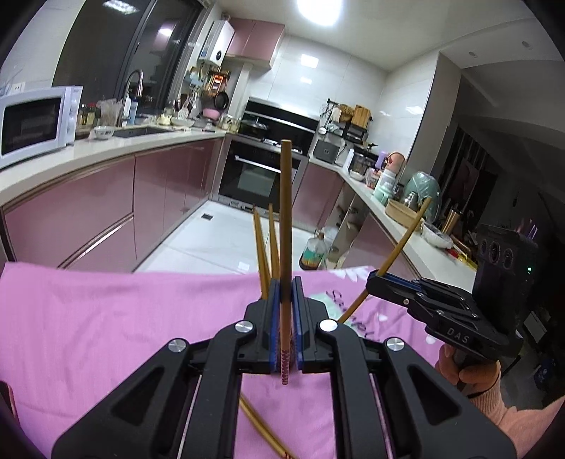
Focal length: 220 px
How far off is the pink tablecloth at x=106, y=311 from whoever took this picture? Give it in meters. About 0.23 m from the camera.
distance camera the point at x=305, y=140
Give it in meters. Looks like 2.40 m.
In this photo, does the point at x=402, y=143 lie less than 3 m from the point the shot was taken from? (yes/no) Yes.
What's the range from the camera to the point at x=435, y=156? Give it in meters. Looks like 1.36 m.
